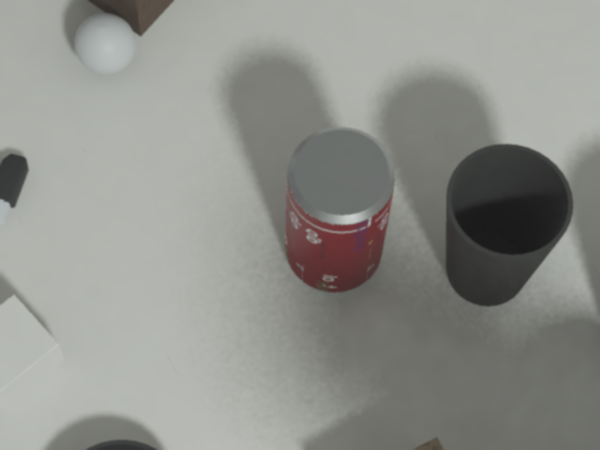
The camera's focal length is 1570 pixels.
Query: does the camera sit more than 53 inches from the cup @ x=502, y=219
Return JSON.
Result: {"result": false}
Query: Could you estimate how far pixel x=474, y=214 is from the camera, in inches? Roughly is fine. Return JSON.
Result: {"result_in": 41}
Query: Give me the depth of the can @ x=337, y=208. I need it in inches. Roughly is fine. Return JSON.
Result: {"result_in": 37}
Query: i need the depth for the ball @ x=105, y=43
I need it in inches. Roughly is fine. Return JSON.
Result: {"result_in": 43}
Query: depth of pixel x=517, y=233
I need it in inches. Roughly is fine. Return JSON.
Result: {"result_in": 41}
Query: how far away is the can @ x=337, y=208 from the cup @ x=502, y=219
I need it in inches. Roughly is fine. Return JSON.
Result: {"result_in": 6}
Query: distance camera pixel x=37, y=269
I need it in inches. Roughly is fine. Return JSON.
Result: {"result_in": 42}
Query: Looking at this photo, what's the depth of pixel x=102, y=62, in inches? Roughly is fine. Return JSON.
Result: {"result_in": 43}
